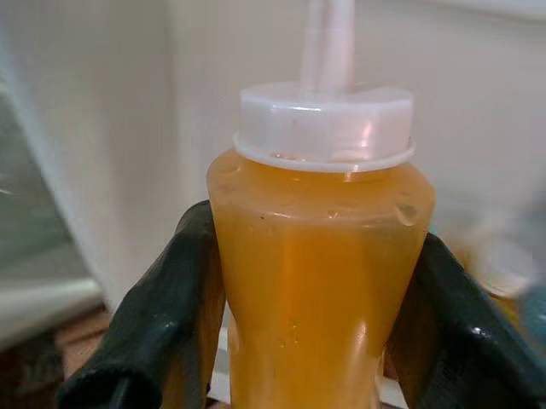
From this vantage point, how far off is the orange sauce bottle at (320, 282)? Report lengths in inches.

Approx. 2.5 inches.

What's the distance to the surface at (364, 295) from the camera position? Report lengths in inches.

Approx. 2.5 inches.

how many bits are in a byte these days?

eight bits

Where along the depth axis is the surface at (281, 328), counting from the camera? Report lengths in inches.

Approx. 2.7 inches.

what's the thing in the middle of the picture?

a squeeze bottle of orange liquid

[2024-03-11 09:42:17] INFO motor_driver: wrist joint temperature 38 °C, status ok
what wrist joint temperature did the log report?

38 °C

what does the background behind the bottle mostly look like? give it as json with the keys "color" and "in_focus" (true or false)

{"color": "white", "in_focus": false}

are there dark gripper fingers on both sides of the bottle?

yes, there's a dark finger on each side of it.

